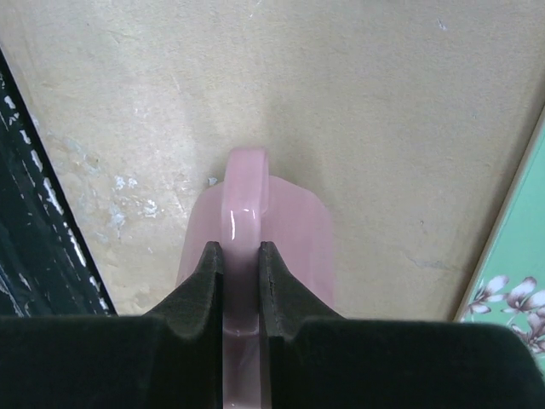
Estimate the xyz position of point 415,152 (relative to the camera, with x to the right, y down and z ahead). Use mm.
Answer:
(85, -31, 229)

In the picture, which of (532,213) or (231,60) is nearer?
(231,60)

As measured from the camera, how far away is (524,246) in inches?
10.02

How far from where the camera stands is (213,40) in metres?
0.199

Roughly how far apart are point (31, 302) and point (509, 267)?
0.338 metres

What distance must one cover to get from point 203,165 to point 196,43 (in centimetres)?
6.9

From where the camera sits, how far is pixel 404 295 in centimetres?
27.1

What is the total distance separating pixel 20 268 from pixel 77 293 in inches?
1.63

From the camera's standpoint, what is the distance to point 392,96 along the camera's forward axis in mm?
215

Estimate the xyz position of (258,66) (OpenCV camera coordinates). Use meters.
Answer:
(-0.008, -0.076, 0.205)

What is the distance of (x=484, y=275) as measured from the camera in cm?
26.3

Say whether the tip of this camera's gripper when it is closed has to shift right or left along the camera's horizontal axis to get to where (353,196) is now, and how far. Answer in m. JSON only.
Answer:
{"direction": "right", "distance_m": 0.063}

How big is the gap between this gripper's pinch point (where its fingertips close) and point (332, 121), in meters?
0.107

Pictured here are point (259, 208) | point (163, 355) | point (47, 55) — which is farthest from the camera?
point (47, 55)

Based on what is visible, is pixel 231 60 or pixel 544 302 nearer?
pixel 231 60

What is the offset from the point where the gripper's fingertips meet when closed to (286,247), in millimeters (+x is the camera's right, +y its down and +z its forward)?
(18, 2, 24)

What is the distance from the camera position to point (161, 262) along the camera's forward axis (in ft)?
0.827

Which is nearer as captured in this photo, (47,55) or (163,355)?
(163,355)

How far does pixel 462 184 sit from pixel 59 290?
283 millimetres

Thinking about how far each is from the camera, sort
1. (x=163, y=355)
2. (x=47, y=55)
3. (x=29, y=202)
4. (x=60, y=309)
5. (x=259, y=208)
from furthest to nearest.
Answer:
1. (x=60, y=309)
2. (x=29, y=202)
3. (x=47, y=55)
4. (x=259, y=208)
5. (x=163, y=355)

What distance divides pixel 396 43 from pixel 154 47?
0.131m

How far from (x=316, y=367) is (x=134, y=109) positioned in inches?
8.07

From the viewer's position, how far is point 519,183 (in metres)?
0.231

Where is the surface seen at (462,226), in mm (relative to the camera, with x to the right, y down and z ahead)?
(125, 14, 251)

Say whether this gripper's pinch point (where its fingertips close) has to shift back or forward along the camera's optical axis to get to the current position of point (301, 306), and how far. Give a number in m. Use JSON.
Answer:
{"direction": "back", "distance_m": 0.065}

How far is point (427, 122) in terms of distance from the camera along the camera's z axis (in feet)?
0.730

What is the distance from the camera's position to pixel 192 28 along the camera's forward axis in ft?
0.644
